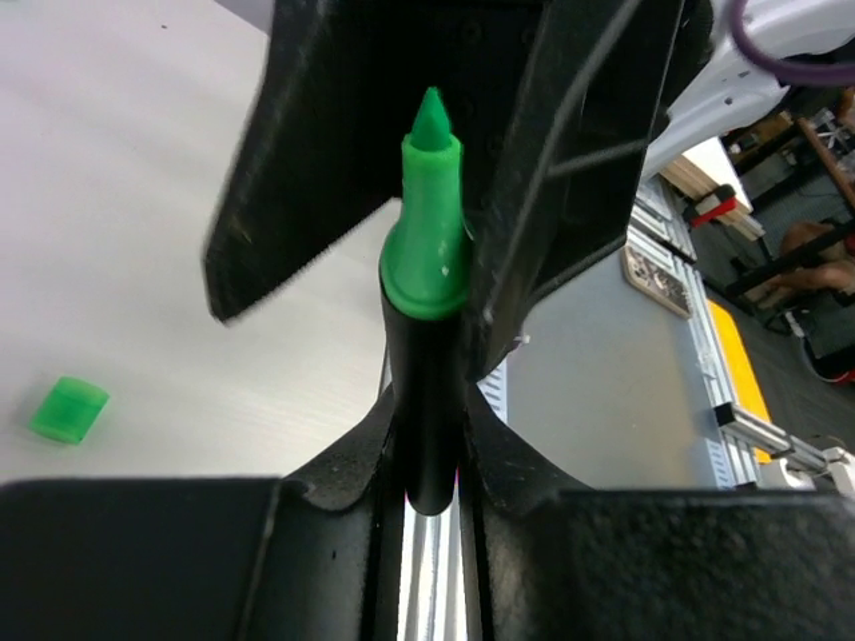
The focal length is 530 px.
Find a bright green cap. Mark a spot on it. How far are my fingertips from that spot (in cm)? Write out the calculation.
Where the fingertips would meet: at (429, 388), depth ≈ 14.9 cm
Bright green cap: at (72, 406), depth ≈ 28.3 cm
Forward = object depth - fingertip depth = 28.3 - 14.9 = 13.4 cm
Right of the fingertips ≈ -19.7 cm
Down from the fingertips ≈ 2.7 cm
Total distance = √(forward² + right² + down²) = √(13.4² + (-19.7)² + 2.7²) = 24.0 cm
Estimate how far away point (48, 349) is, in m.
0.300
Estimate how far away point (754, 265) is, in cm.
383.7
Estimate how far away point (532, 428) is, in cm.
50.0
